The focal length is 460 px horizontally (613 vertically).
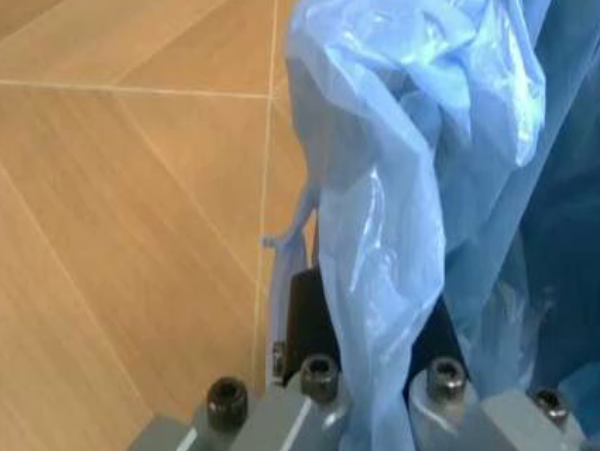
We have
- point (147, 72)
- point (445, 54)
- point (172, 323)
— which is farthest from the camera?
point (147, 72)

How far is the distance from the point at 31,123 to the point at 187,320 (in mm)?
276

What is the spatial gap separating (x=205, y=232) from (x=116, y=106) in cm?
18.1

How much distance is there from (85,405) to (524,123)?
1.438ft

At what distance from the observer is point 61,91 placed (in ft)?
1.912

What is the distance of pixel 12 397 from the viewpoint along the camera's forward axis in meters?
0.430

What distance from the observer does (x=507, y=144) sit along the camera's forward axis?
0.337 ft

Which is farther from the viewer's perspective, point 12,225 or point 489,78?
point 12,225

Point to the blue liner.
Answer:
[394, 342]

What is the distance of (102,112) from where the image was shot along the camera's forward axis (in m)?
0.573

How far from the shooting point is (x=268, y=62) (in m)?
0.618

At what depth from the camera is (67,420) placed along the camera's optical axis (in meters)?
0.423

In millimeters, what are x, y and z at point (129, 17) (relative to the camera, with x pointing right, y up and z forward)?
(-231, 211, 644)

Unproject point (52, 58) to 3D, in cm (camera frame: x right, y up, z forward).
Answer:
(-31.4, 15.8, 60.5)

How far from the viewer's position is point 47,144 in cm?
54.8

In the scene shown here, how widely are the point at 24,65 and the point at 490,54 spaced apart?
2.112 feet

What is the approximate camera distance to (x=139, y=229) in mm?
508
